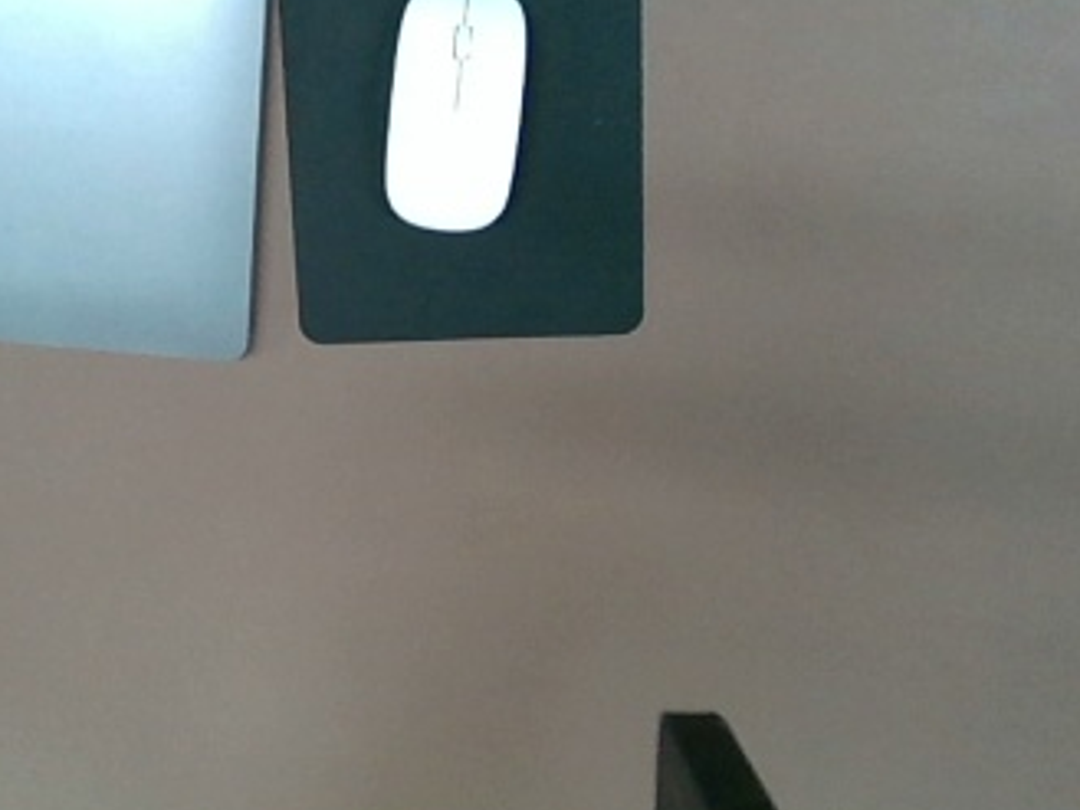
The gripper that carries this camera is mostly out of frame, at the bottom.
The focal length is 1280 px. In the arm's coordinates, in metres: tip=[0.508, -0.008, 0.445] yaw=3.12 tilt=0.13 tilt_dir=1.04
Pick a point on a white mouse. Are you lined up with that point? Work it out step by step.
White mouse: pixel (457, 100)
Going straight down, the gripper lands at: (398, 239)
Gap right in the picture ≈ 0.029 m
Gap up in the picture ≈ 0.066 m
Picture right, in the arm's axes = (cos(yaw), sin(yaw)) = (cos(3.12), sin(3.12)) = (-1.000, 0.022)
Picture up, in the arm's axes = (-sin(yaw), cos(yaw)) = (-0.022, -1.000)
Move = gap right · picture right + gap up · picture up = 0.029 · (-1.000, 0.022) + 0.066 · (-0.022, -1.000) = (-0.030, -0.065) m
New position = tip + move = (0.508, -0.008) + (-0.030, -0.065) = (0.478, -0.073) m
Distance to move = √((-0.030)² + (-0.065)²) = 0.072 m
Lined up (within 0.02 m)? 0.072 ≥ 0.02, so no
